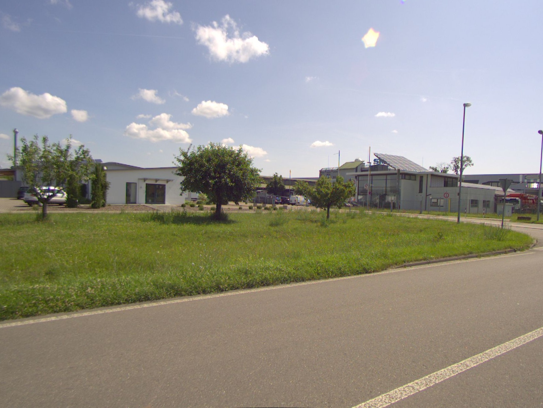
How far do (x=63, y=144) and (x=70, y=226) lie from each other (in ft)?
11.3

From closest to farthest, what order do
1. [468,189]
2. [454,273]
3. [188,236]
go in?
1. [454,273]
2. [188,236]
3. [468,189]

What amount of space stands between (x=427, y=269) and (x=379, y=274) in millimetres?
1354

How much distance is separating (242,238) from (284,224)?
322 cm

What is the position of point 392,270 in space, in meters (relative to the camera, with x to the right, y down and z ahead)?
(2.74, 1.45, 7.50)

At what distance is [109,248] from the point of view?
352 inches

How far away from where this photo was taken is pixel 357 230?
17830 mm

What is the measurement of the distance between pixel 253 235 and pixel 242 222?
2105mm

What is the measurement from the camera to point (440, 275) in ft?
23.4

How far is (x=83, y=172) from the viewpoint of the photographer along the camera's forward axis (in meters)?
14.5

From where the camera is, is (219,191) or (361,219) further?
(361,219)

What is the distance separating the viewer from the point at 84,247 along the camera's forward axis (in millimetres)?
8735

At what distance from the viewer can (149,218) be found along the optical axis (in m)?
15.5

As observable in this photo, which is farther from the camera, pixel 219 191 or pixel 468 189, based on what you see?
pixel 468 189

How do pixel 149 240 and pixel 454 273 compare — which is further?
pixel 149 240

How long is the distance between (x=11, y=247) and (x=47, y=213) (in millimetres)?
6835

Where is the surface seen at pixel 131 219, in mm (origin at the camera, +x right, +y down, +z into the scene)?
(-6250, 670, 14998)

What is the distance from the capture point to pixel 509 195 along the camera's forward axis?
57.4 m

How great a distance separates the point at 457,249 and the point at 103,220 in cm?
1360

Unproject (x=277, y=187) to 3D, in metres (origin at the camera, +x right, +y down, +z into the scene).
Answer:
(1.32, -3.76, 79.13)

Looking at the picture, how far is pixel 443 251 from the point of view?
985 centimetres

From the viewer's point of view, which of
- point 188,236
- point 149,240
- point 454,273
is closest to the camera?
point 454,273

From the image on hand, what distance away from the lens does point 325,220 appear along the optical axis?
18.7m
